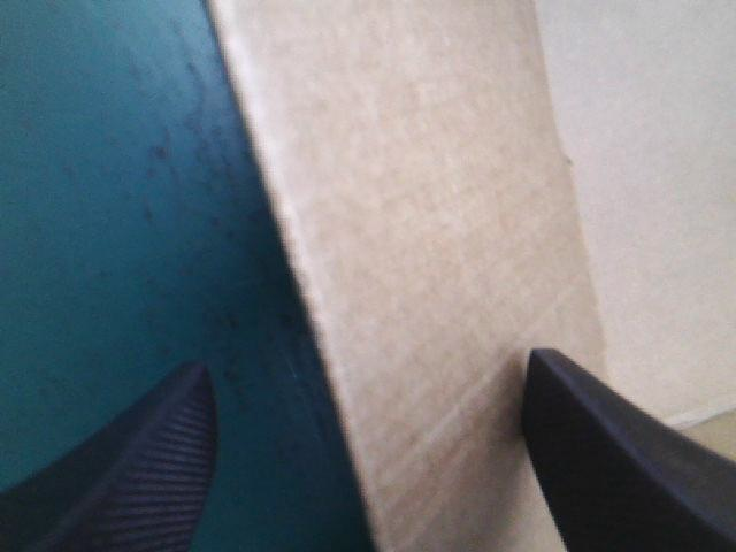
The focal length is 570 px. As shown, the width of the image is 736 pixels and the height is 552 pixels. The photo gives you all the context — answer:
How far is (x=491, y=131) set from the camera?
129 millimetres

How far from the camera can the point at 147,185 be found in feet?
0.562

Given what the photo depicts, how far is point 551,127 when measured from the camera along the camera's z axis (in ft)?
0.546

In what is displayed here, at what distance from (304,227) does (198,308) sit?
4.51 inches

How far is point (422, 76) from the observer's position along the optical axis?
10.5 centimetres

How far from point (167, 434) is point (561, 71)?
144 mm

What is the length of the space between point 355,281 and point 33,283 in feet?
0.434

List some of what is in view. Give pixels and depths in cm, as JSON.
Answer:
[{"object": "wall", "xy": [427, 229], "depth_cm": 10.2}]

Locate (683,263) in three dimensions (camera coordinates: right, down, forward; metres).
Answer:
(0.103, 0.005, 0.184)

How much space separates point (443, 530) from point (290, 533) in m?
0.120

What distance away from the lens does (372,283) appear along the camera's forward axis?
0.087m

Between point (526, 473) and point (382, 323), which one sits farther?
point (526, 473)

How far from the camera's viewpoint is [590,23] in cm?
16.9

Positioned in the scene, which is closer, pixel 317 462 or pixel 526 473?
pixel 526 473

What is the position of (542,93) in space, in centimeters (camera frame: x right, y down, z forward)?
(5.1, -4.4, 16.3)

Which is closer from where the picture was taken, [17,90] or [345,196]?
[345,196]

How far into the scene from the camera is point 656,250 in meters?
0.182

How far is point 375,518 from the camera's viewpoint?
0.273 ft
